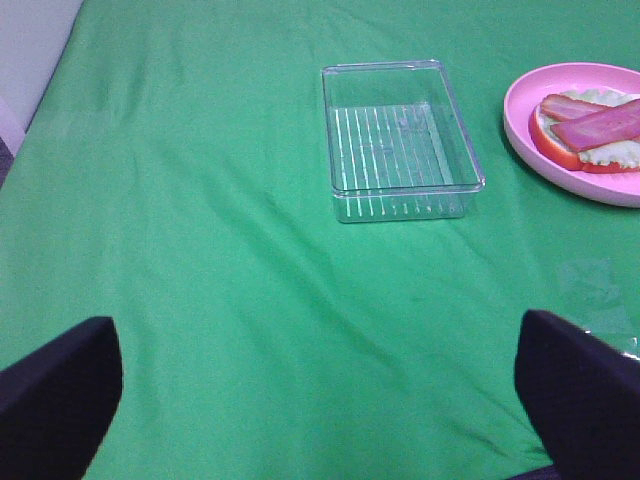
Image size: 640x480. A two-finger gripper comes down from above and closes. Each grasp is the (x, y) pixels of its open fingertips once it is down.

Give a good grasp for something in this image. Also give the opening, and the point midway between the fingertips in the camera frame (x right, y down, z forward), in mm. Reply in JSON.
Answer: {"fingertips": [[424, 131], [468, 115]], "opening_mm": 56, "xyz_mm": [137, -100, 526]}

